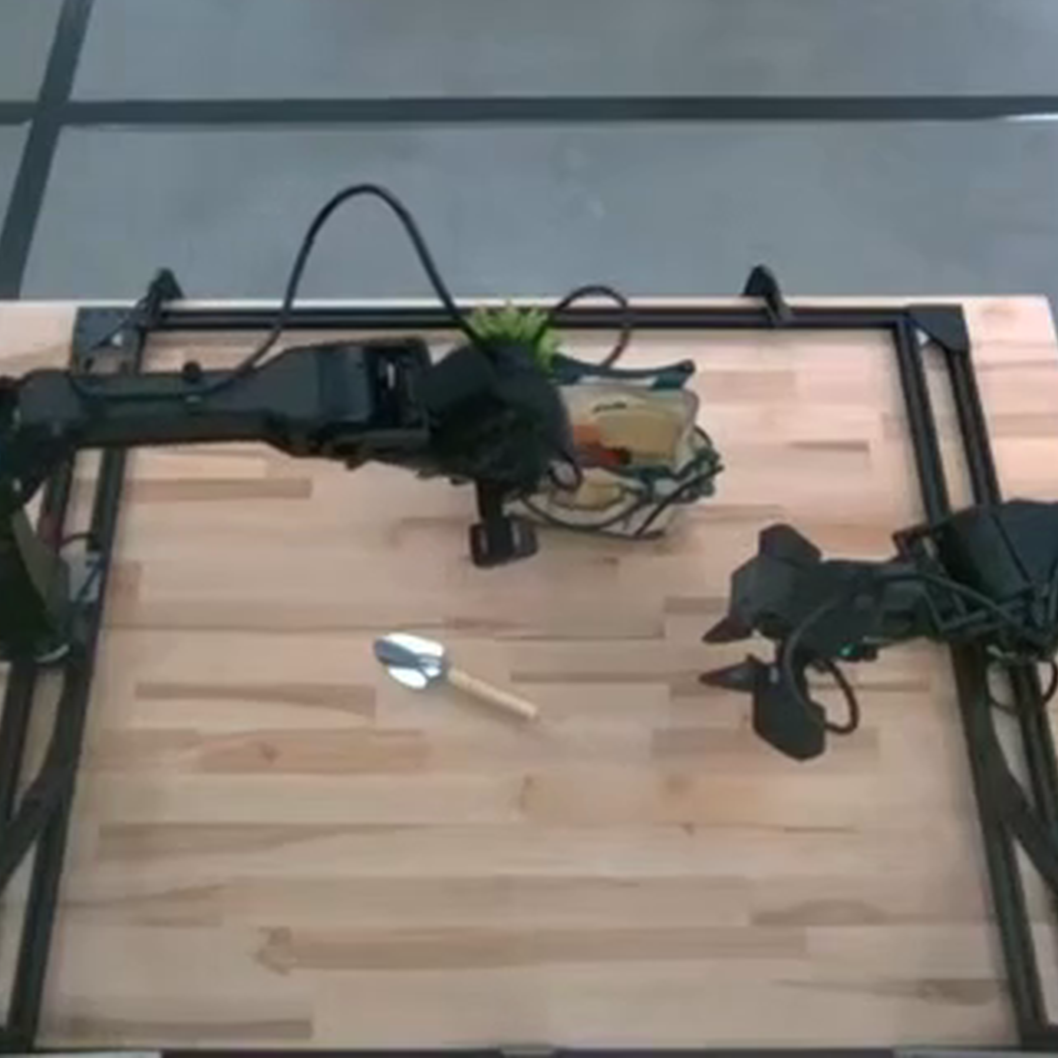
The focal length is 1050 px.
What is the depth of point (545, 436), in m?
0.775
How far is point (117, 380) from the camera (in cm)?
67.9
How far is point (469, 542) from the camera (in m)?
0.827
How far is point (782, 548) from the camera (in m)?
0.861
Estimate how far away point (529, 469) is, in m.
0.841
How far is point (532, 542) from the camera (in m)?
0.807
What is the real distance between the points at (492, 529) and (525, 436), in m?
0.082
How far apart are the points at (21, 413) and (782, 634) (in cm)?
54.0
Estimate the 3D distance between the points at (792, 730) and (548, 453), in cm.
27.1
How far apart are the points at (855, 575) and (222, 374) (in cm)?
44.1
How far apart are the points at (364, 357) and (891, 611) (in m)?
0.393
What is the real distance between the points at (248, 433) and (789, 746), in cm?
45.8
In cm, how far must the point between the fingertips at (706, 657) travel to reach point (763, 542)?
11.0
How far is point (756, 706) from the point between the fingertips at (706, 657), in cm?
11.1
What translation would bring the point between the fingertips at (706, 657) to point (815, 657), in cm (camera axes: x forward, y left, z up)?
-9.0, -6.5, 1.6
